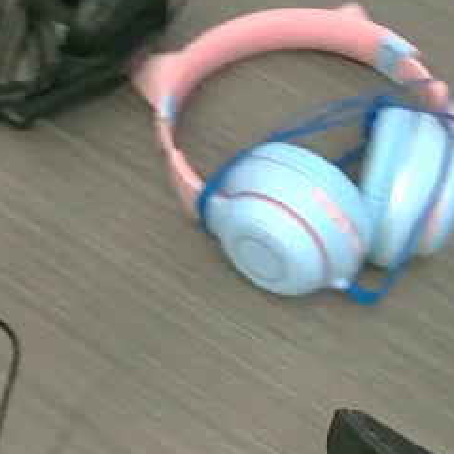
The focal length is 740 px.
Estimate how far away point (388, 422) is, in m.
0.416
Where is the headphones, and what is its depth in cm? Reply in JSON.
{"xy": [294, 224], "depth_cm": 38.4}
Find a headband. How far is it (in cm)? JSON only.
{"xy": [169, 78], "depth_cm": 46.9}
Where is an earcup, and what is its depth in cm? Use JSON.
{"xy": [417, 154], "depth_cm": 39.2}
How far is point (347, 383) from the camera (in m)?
0.425
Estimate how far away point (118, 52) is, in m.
0.465
